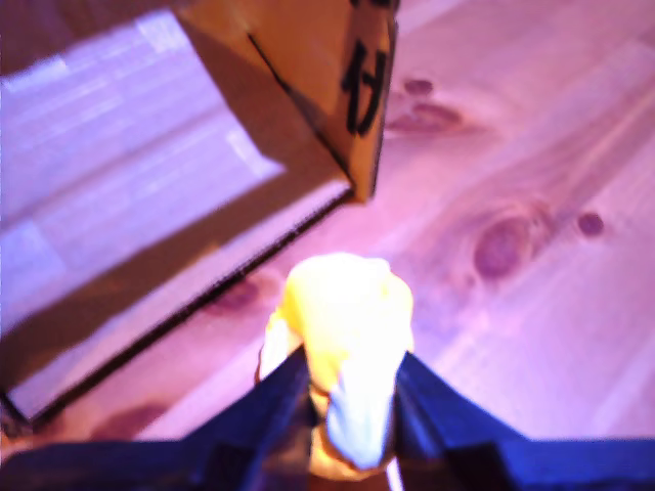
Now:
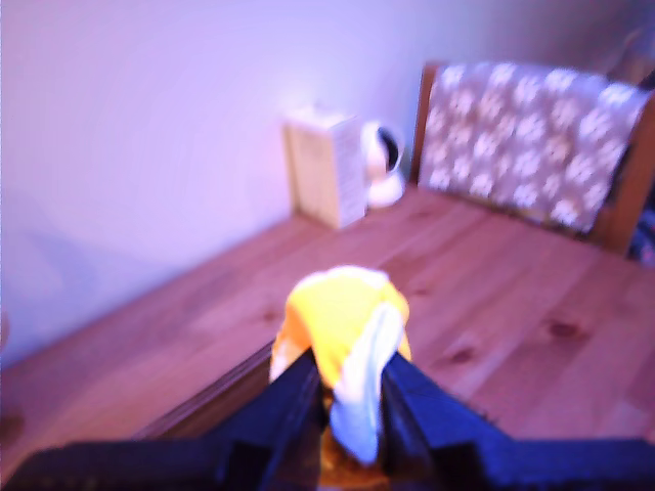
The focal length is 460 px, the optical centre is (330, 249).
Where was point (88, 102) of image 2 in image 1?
out of view
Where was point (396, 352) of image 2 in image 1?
on the gripper
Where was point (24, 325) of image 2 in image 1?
out of view
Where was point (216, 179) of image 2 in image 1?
out of view
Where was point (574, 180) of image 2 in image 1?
out of view
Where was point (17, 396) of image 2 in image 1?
out of view
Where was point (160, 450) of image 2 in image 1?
on the gripper
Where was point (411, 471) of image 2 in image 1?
on the gripper
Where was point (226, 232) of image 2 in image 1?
out of view
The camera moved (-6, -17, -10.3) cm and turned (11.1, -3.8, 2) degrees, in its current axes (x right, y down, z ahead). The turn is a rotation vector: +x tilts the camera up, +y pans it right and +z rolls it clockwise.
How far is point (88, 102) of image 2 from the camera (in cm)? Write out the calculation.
In image 1: out of view, so can't triangulate
Estimated depth ≈ 43.1 cm
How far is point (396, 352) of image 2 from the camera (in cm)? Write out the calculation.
In image 1: it moves with the camera, so can't triangulate
Estimated depth ≈ 11.5 cm
